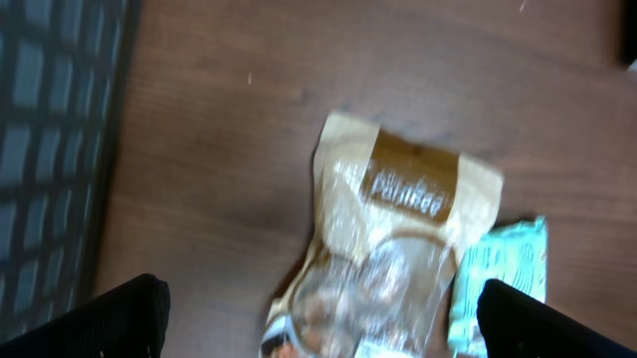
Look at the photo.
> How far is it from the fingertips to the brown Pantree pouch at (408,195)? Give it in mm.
roughly 168 mm
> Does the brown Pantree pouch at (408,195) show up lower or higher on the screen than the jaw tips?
higher
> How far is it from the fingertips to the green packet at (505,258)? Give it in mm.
roughly 228 mm
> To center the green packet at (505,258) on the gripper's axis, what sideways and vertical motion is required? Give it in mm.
right by 152 mm; down by 100 mm
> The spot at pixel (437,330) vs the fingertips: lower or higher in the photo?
lower
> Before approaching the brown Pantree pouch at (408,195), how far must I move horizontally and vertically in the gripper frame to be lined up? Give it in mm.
right by 69 mm; down by 47 mm
